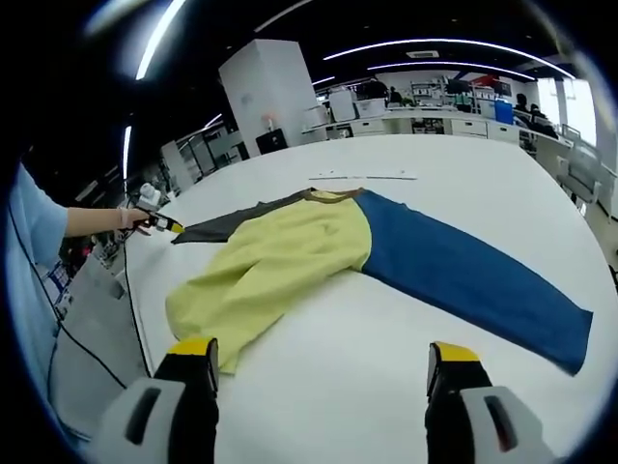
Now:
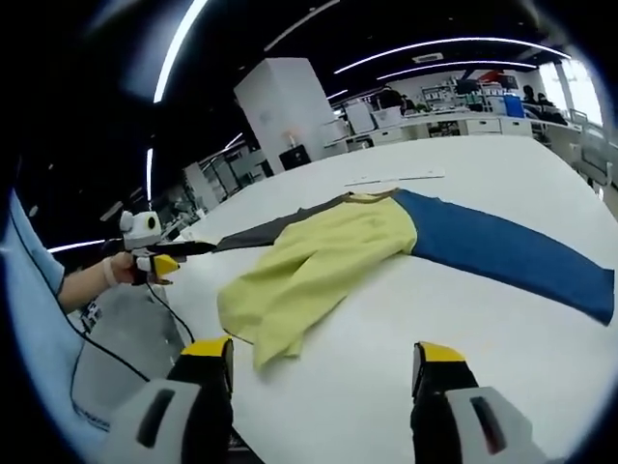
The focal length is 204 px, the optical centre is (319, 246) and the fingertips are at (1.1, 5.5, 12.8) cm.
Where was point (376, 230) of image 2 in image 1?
[328, 238]
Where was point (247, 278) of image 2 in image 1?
[194, 283]
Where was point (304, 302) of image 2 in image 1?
[244, 316]
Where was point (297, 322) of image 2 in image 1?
[236, 337]
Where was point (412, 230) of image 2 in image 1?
[367, 241]
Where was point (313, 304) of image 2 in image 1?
[252, 320]
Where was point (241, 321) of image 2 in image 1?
[187, 329]
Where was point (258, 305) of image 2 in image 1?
[201, 314]
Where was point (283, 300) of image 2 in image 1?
[224, 311]
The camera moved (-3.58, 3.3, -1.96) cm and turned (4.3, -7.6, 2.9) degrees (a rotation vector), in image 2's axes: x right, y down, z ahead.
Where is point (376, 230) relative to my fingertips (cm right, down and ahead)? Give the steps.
Same point in image 1: (328, 238)
Lens distortion: small
With the camera's turn undone = (328, 238) rotated by (-4.3, 7.6, -2.9) degrees = (355, 252)
Parallax in y = 252 - 230 = 22 px
Pixels from centre = 252 - 246 = 6 px
Depth = (focal length * move down - pixels from centre * move ahead) / parallax = (204 * 3.3 - 6 * (-1.96)) / 22 = (673.2 - (-11.76)) / 22 = 684.96 / 22 = 31.1 cm
Right of the camera ≈ 8.9 cm
Down from the camera ≈ -2.5 cm
From the fingertips = (right, down, depth) - fingertips = (8.9, -2.5, 31.1) - (1.1, 5.5, 12.8) = (7.8, -8.0, 18.3) cm
Between the fingers? no
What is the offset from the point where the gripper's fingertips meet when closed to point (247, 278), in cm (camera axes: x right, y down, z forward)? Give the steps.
Same point in image 1: (194, 283)
Lens distortion: too large to triangulate
Depth ≈ 28.3 cm
Right of the camera ≈ -10.5 cm
Down from the camera ≈ 4.8 cm
From the fingertips = (right, down, depth) - fingertips = (-10.5, 4.8, 28.3) - (1.1, 5.5, 12.8) = (-11.6, -0.7, 15.5) cm
Between the fingers? no
